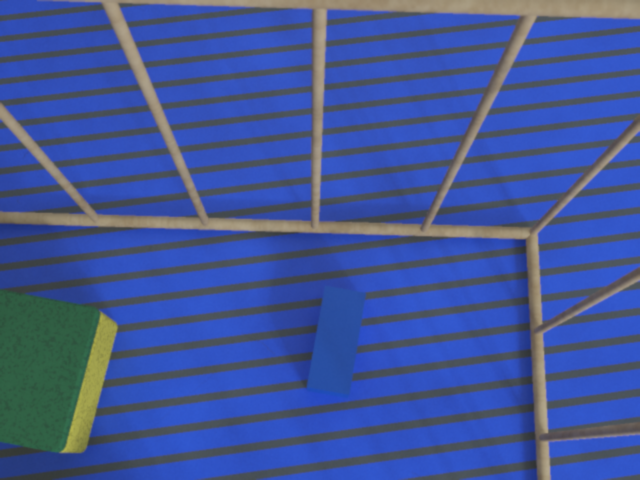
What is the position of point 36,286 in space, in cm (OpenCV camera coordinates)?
(-12.8, 2.1, 34.9)

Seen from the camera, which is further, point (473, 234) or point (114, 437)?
point (473, 234)

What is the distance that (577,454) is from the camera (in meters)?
0.33

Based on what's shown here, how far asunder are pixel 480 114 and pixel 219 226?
0.16 meters

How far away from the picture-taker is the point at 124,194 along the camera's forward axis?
362mm

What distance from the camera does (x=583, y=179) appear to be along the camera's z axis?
0.932 feet

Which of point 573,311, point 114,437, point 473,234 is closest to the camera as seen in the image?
point 573,311

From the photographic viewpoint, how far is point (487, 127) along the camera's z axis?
374mm

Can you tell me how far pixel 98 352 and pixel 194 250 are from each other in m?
0.06

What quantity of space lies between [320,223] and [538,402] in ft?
0.41

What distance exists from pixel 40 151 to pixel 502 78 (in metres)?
0.16

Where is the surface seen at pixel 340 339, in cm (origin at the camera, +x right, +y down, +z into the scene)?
(0.9, 4.2, 32.7)

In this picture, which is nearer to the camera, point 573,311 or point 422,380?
point 573,311

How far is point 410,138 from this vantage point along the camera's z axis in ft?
1.22

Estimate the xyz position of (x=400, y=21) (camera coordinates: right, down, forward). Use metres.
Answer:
(0.041, -0.110, 0.389)

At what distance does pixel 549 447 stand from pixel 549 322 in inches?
2.26

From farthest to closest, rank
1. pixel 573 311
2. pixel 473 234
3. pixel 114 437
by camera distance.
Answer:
pixel 473 234
pixel 114 437
pixel 573 311

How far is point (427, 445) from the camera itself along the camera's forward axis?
33.2cm

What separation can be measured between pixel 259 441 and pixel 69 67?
203 millimetres

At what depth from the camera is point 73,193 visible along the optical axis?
1.032 feet

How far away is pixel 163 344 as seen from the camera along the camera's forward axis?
34.3cm

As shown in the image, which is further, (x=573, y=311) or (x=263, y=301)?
(x=263, y=301)

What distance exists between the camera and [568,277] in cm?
35.3
